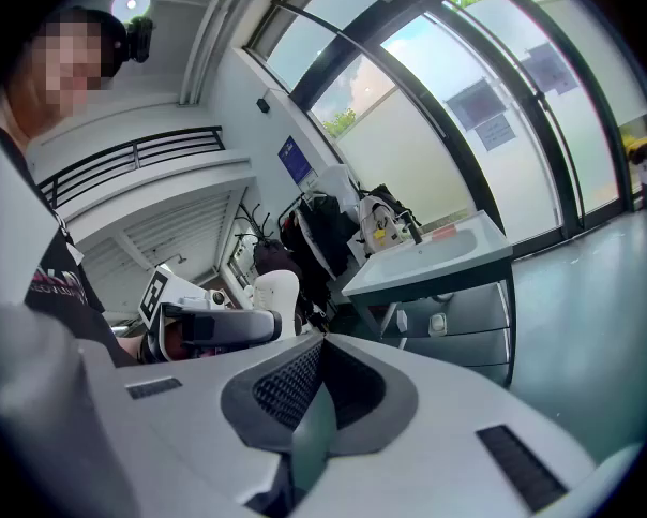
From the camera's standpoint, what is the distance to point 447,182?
3.652 ft

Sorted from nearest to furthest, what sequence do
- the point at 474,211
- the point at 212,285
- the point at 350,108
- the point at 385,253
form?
the point at 385,253 → the point at 474,211 → the point at 350,108 → the point at 212,285

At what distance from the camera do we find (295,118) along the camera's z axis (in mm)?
1359

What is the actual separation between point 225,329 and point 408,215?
85.5cm

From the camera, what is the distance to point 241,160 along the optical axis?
79.61 inches

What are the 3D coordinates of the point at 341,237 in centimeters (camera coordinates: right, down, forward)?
(15.7, -19.2, 142.6)

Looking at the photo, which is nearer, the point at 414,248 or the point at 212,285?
the point at 414,248

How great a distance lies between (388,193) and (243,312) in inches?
51.24

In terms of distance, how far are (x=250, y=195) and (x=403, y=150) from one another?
226.9 centimetres

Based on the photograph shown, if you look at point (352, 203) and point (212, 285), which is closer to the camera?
point (352, 203)

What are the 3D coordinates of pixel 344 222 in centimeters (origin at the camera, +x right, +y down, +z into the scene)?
(18.1, -31.8, 137.8)

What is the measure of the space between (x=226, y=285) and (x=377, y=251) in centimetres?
518.8

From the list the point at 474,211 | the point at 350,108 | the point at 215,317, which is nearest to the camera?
the point at 215,317

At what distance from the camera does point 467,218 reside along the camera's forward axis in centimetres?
61.0

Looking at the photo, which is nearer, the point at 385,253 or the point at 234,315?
the point at 234,315

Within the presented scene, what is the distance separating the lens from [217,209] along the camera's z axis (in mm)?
2791

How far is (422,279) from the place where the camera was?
50.4 centimetres

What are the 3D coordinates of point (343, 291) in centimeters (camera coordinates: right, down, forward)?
(9.8, 16.1, 79.4)

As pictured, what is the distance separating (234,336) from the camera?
113 mm

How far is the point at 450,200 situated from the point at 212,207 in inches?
138.07

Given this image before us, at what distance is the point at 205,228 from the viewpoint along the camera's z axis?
3090 millimetres

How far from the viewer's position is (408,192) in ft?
4.475

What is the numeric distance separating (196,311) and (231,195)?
10.570 feet
